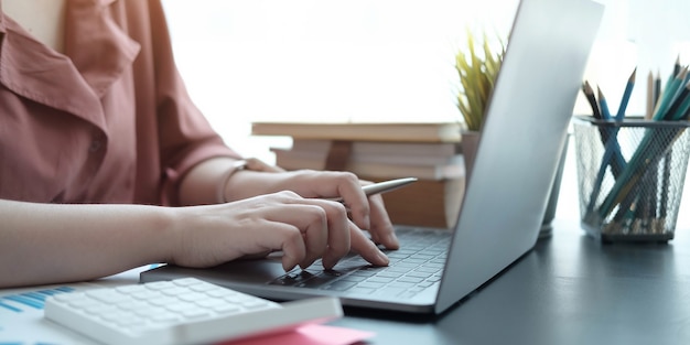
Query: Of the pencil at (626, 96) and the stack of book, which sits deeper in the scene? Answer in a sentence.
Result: I'd go with the stack of book.
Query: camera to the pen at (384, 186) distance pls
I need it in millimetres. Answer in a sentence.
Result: The camera is 1123 millimetres from the pen at (384, 186).
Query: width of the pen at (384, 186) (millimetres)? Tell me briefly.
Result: Around 10 millimetres across.
